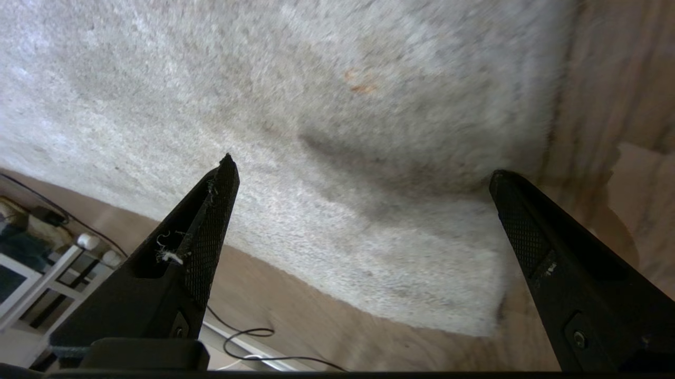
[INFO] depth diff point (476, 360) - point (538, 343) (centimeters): 9.5
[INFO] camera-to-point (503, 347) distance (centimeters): 31.5
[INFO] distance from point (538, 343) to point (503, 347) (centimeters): 4.3
